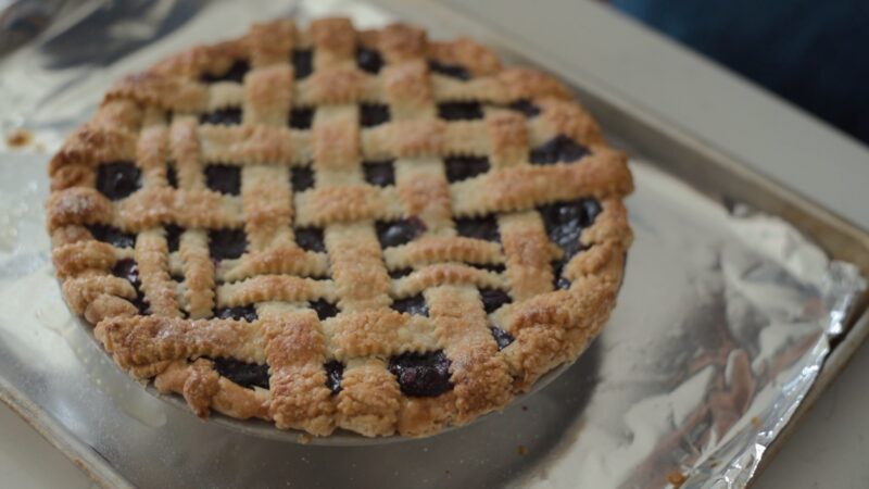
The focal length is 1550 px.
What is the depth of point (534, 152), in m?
0.71
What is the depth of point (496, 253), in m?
0.67
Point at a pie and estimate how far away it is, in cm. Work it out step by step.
Pixel: (342, 227)
Edges: (47, 218), (629, 236)
Size in the image = √((629 - 47)² + (236 - 218)²) = 582 px
True size ≈ 25.0 cm
Depth = focal length · true size / size in the image = 1550 · 25.0 / 582 = 66.6 cm
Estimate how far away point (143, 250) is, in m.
0.65
